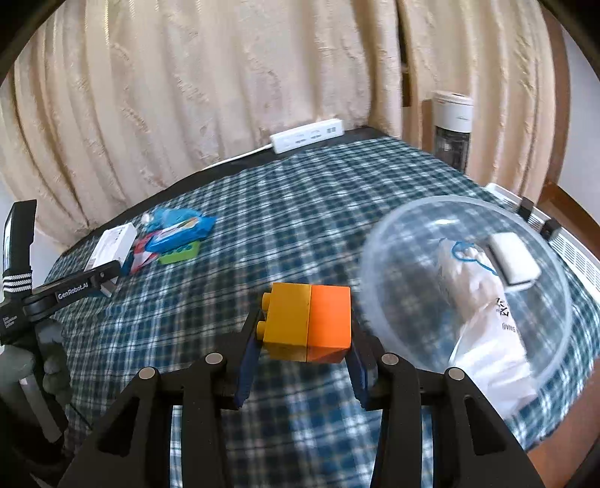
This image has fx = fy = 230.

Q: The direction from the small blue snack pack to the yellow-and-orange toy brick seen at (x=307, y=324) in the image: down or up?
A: Down
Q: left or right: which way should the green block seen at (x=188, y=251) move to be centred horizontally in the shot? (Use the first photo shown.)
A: Right
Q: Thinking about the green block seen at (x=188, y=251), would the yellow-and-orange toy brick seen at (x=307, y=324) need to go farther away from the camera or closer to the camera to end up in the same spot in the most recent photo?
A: Farther
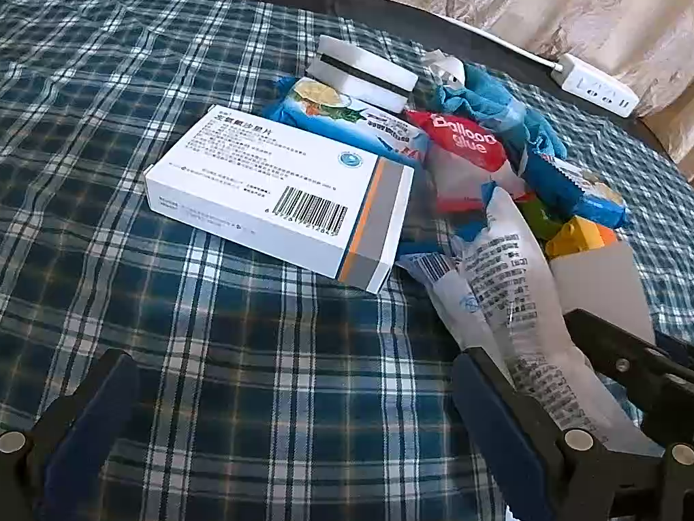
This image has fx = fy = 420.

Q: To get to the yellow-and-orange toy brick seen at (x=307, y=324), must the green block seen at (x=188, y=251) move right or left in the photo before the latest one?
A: Right
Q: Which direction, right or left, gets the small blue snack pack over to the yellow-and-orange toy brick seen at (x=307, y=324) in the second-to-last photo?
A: Right
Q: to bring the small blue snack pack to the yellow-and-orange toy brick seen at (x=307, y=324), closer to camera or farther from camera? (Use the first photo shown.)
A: Closer
